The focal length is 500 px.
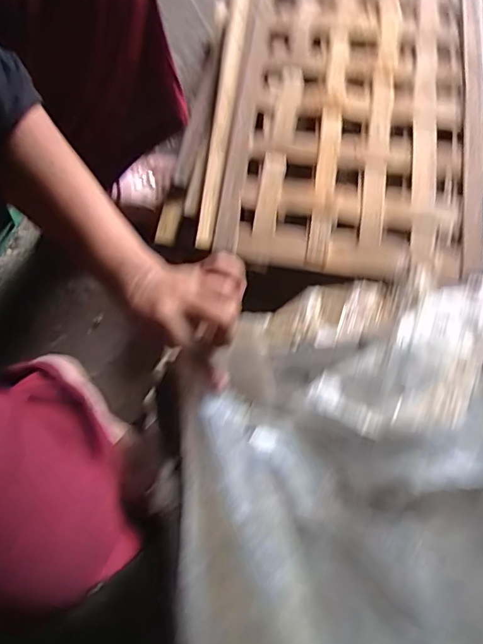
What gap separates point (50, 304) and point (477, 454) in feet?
2.268

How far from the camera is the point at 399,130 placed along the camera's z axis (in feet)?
2.217

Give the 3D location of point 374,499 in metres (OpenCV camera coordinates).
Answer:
(0.118, 0.155, 0.447)

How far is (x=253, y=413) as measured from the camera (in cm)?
45.2

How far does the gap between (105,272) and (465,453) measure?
355 mm

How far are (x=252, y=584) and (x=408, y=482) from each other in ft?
0.519

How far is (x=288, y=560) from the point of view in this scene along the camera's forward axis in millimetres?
426

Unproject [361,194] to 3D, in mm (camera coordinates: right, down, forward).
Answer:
(159, -169, 651)

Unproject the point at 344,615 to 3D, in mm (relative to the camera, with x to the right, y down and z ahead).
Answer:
(85, 240, 423)

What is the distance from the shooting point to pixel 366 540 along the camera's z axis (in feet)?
1.446

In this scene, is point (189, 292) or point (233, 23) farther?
point (233, 23)

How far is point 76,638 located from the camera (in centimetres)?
60.5

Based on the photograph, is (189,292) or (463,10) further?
(463,10)

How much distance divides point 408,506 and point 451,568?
2.31 inches

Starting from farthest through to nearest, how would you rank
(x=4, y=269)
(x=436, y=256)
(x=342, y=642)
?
(x=4, y=269) > (x=436, y=256) > (x=342, y=642)

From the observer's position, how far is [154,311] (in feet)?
1.394

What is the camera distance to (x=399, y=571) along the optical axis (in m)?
0.434

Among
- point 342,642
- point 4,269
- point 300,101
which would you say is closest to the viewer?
point 342,642

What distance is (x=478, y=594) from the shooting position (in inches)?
16.72

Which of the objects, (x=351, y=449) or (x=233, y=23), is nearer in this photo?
(x=351, y=449)

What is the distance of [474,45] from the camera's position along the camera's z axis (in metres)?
0.710

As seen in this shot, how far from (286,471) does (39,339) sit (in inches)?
21.56

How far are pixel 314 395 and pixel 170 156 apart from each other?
0.612 meters
